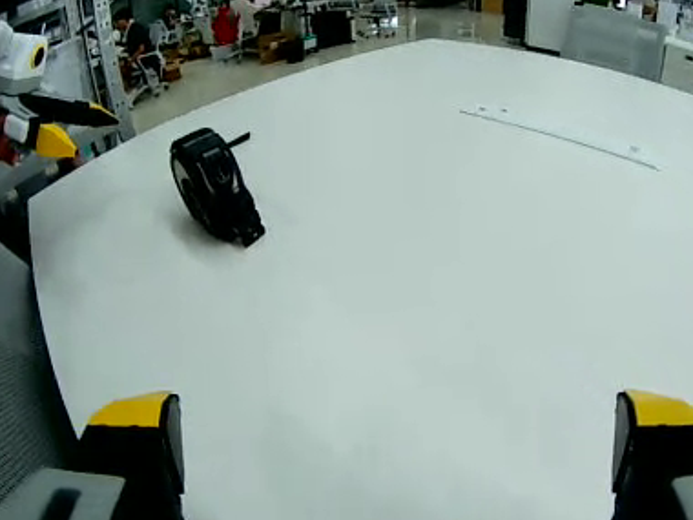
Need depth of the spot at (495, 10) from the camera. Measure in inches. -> 187.9 inches
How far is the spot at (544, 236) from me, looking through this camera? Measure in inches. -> 11.3 inches
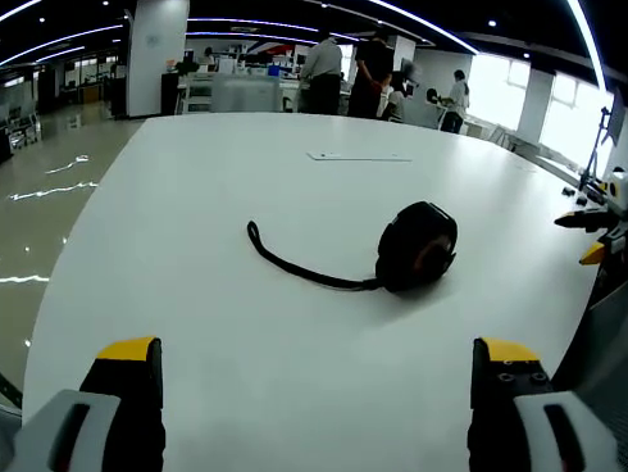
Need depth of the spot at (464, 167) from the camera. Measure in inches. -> 30.8 inches
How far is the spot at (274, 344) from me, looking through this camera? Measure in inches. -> 8.0 inches
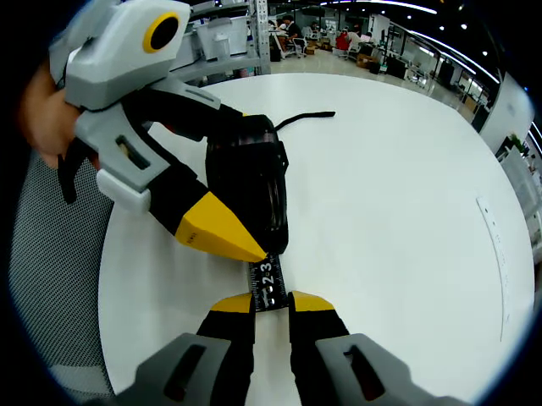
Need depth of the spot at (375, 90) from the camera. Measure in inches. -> 13.0 inches
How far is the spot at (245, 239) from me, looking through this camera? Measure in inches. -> 3.5 inches
